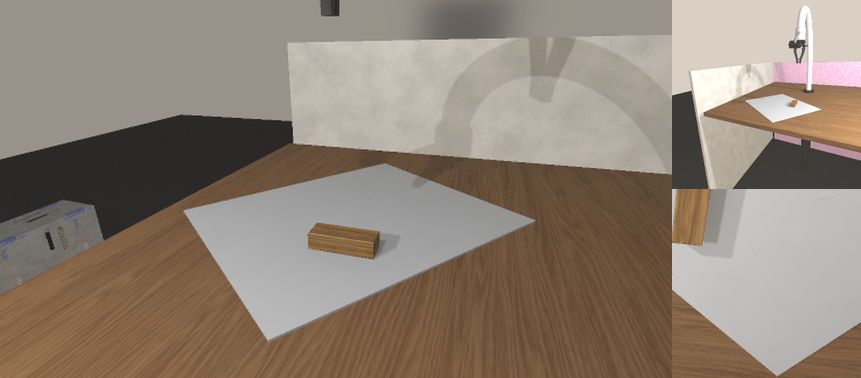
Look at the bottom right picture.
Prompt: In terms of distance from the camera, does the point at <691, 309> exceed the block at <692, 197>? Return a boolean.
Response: true

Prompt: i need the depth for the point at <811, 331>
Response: roughly 47.8 cm

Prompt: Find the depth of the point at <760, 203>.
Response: roughly 37.6 cm

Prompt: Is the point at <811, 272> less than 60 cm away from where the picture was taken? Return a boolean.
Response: true

